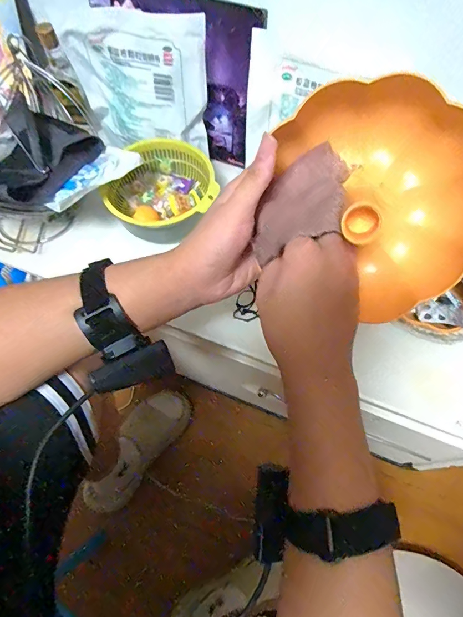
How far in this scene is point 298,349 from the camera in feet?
0.91

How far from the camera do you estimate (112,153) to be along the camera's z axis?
517mm

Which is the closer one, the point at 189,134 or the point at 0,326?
the point at 0,326

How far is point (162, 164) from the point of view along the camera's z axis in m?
0.57

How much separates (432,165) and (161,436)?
631 millimetres

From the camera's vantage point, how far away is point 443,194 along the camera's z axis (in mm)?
295

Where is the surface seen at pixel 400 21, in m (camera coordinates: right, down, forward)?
(0.365, -0.616, 0.828)

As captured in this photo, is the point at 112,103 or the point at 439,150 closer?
the point at 439,150

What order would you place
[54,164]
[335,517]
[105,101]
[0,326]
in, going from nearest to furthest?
[335,517], [0,326], [54,164], [105,101]

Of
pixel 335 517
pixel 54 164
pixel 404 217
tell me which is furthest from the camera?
pixel 54 164

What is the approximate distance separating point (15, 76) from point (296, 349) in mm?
563

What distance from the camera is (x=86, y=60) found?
0.50 meters

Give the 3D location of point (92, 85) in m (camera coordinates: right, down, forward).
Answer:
(-0.191, -0.306, 0.531)

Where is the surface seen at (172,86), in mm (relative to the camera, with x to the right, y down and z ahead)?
(-75, -283, 491)

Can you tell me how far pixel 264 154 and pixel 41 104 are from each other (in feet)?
1.62

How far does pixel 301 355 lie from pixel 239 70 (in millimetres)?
436

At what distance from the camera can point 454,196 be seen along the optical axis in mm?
289

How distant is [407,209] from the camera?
12.60 inches

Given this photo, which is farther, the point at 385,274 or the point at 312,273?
the point at 385,274

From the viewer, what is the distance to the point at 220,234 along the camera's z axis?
11.53 inches

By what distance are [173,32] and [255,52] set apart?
0.322 ft

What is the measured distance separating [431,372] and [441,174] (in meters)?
0.26

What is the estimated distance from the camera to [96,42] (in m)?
0.47
